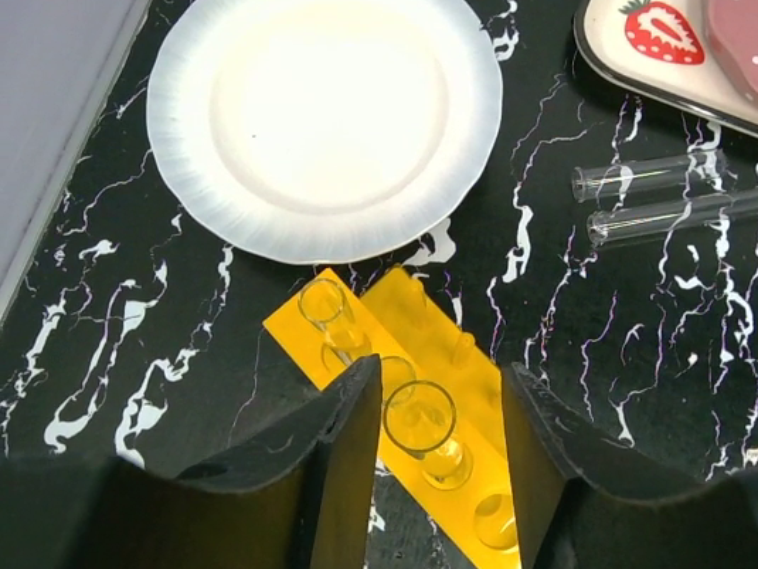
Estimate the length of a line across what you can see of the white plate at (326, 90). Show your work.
Actual span ≈ 20.5 cm
Edges: (148, 109), (500, 109)
Span in pixels = 500 - 148 = 352 px
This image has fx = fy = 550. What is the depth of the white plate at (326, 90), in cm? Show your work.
Depth = focal length · actual span / span in pixels = 550 · 20.5 / 352 = 32.0 cm
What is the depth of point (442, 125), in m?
0.33
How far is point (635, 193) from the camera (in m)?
0.36
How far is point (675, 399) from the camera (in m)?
0.33
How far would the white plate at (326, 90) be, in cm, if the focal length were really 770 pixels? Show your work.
Depth = focal length · actual span / span in pixels = 770 · 20.5 / 352 = 44.8 cm
